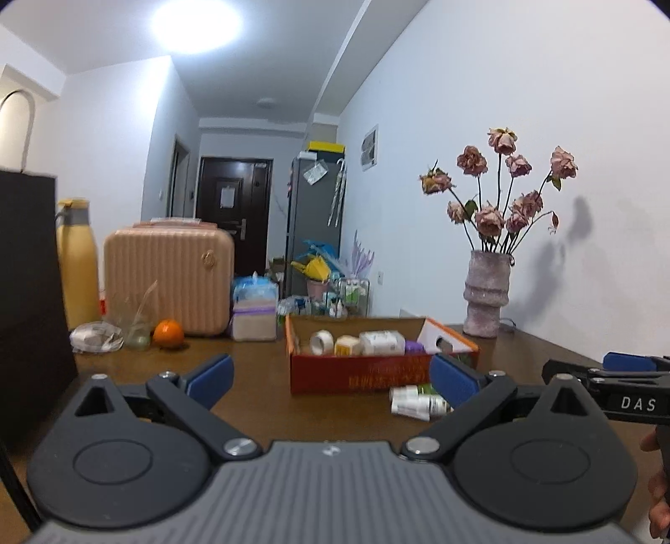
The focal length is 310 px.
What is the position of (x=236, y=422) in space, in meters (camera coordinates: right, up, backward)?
(-0.127, -0.187, -0.364)

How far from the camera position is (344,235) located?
317.5 centimetres

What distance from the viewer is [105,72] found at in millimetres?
2027

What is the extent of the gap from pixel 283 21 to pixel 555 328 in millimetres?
2697

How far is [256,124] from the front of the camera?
14.017 feet

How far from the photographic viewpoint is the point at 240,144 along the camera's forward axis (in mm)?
4480

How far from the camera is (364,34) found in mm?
1850

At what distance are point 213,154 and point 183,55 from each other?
88.83 inches

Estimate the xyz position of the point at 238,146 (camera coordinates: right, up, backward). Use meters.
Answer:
(-1.503, 2.098, -4.483)

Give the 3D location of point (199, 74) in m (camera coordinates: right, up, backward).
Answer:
(-1.477, 2.267, -2.685)

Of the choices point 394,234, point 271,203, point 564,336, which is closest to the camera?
point 564,336

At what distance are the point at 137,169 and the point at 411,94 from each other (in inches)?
93.00

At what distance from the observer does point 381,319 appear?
0.701 meters

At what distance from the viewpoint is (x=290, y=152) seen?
4.667 meters

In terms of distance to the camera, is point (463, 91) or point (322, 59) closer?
point (463, 91)

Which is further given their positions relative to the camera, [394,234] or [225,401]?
[394,234]

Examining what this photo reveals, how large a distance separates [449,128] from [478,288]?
94.1 centimetres

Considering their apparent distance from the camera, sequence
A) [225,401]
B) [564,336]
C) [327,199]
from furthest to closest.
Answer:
1. [327,199]
2. [564,336]
3. [225,401]

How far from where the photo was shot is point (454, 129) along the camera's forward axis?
1.286m

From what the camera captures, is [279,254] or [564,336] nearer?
[564,336]

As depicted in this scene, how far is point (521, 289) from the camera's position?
0.911 meters

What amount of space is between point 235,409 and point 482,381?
38.4 cm

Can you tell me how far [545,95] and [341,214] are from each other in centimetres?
264.3
